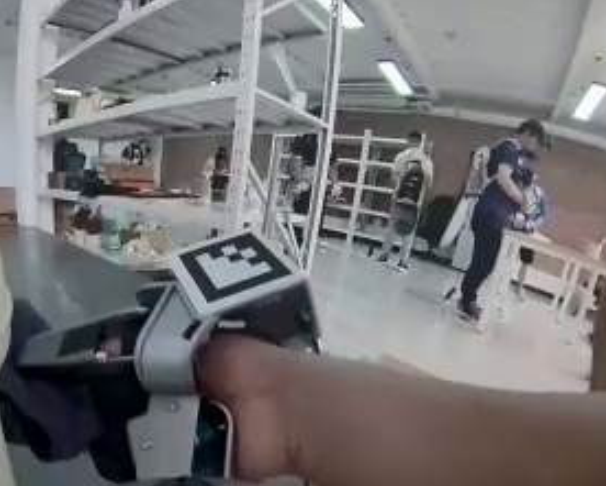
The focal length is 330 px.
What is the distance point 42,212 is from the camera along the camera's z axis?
2008 mm

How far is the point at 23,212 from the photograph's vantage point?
6.345 feet

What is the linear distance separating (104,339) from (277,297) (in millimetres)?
97

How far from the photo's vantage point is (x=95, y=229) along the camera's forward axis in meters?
2.157

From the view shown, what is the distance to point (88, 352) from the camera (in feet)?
0.455

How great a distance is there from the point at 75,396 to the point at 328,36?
5.615 ft

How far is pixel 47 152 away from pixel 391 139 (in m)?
5.574

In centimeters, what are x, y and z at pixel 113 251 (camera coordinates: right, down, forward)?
(-128.5, 2.1, 203.8)

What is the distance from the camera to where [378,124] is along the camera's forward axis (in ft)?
21.474

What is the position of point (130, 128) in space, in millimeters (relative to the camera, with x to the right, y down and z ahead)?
(-989, -746, 1836)

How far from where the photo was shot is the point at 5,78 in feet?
12.283

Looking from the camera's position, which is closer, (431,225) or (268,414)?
(268,414)

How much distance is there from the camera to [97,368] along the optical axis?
5.38 inches

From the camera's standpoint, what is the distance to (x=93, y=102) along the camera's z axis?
160.3 centimetres

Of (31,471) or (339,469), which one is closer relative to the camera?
(339,469)

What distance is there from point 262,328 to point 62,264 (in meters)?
1.473

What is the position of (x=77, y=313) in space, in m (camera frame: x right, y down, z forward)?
(-0.655, 0.193, 0.808)

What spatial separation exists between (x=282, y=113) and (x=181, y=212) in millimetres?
559

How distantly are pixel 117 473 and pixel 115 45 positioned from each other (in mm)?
1999

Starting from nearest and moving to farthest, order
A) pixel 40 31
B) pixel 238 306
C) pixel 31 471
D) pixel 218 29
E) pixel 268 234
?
pixel 238 306 → pixel 31 471 → pixel 268 234 → pixel 218 29 → pixel 40 31

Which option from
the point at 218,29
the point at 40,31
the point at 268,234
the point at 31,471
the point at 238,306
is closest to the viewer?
the point at 238,306

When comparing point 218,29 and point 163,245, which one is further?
point 163,245

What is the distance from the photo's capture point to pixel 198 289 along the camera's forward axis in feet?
0.540
